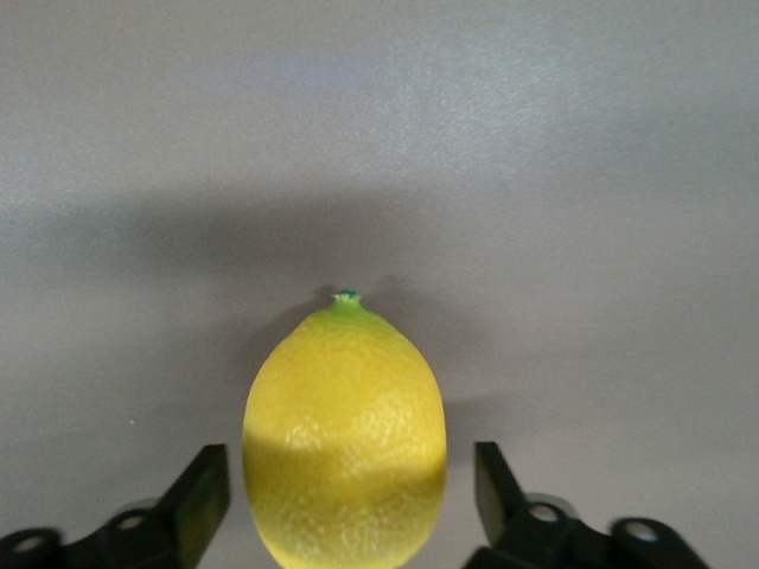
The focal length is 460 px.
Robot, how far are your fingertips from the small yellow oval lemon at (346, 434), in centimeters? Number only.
4.4
